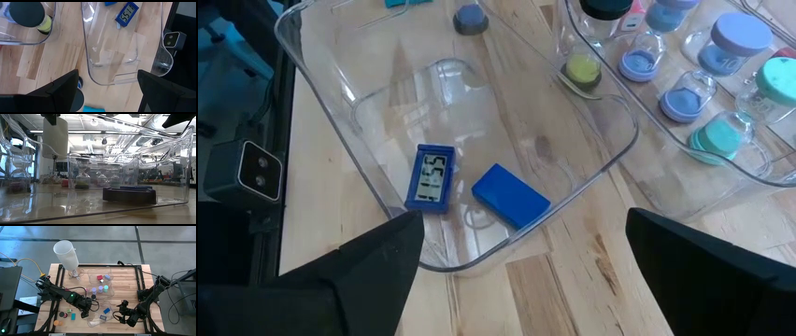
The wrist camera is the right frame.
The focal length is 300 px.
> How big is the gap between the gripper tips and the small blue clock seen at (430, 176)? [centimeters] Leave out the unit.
17.8
